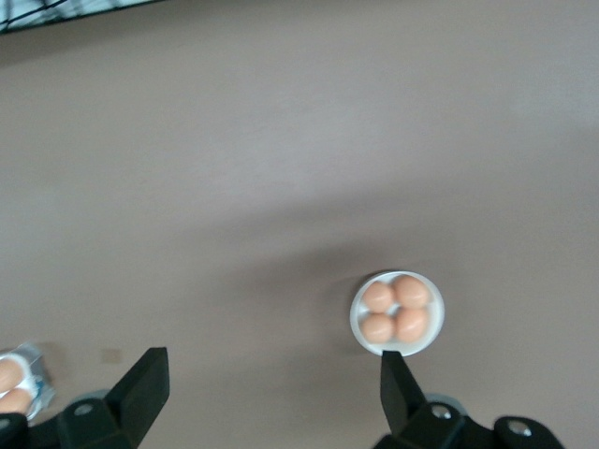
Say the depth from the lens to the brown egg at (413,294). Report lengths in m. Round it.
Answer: The distance from the camera to the brown egg at (413,294) is 0.47 m.
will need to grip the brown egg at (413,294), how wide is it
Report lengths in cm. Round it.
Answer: The brown egg at (413,294) has a width of 5 cm.
